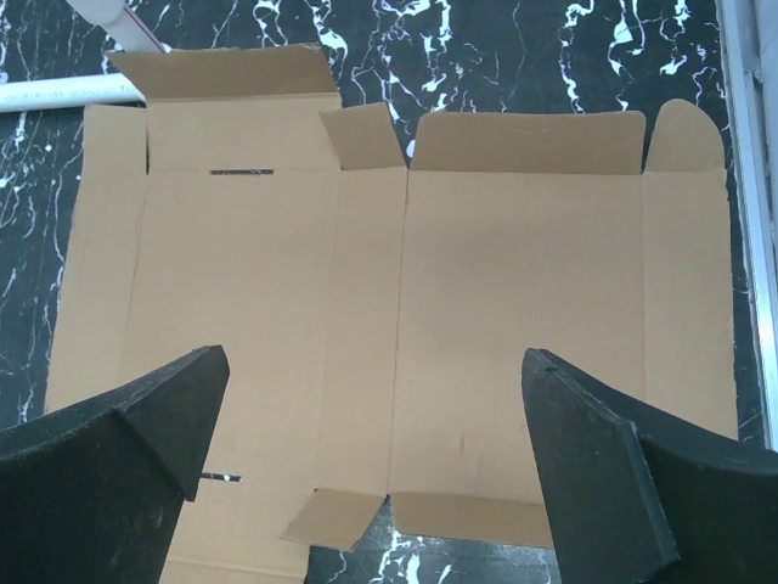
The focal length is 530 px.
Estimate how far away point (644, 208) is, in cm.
40.1
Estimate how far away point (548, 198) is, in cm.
41.4
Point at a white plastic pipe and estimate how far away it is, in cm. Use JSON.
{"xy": [72, 91], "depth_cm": 47.8}
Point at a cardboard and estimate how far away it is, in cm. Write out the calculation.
Location: (376, 279)
Endpoints: (58, 322), (731, 299)
Apparent size = sqrt((731 - 58)^2 + (322 - 299)^2) = 673 px
True size: about 55.1 cm
Distance from the camera = focal length * true size / apparent size = 530 * 55.1 / 673 = 43.4 cm
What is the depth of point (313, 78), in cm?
42.7
